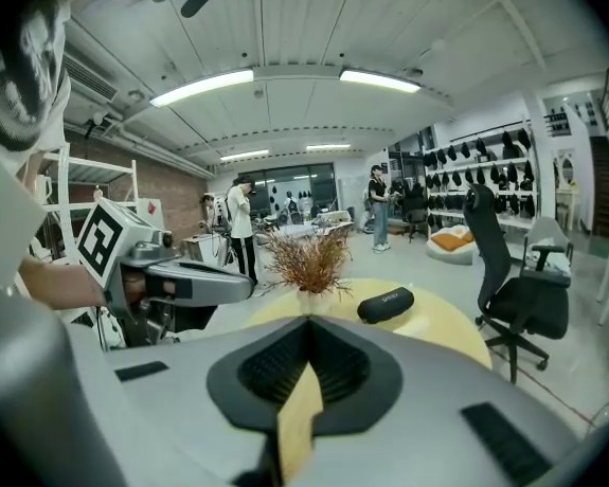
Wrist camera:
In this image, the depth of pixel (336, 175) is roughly 4.84 m.
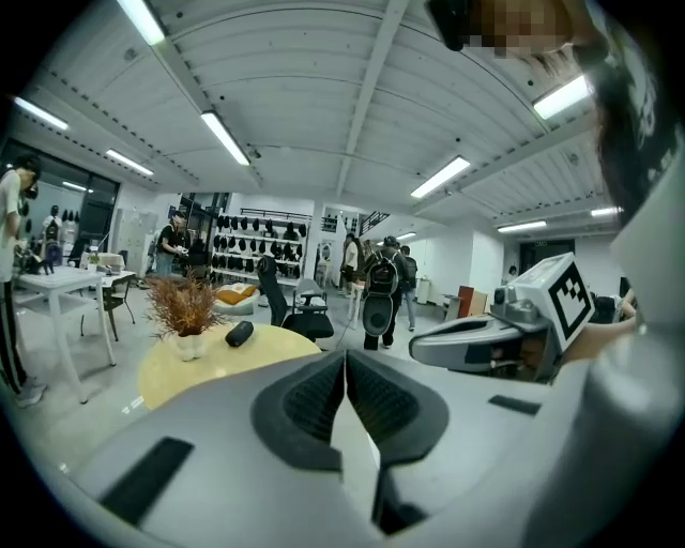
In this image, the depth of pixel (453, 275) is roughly 3.78 m.
